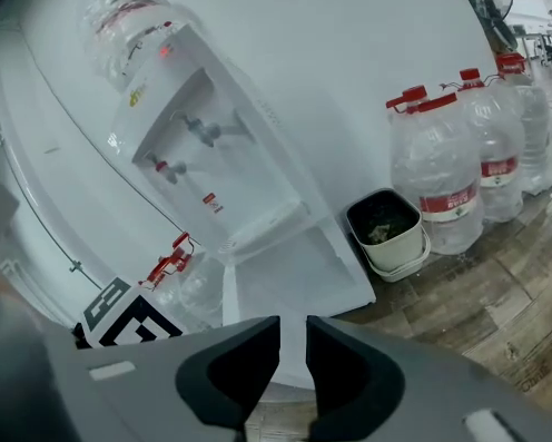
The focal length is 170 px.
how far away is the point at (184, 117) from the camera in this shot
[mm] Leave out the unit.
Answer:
239
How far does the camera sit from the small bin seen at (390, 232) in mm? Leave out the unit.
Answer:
457
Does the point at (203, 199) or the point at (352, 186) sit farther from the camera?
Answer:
point at (352, 186)
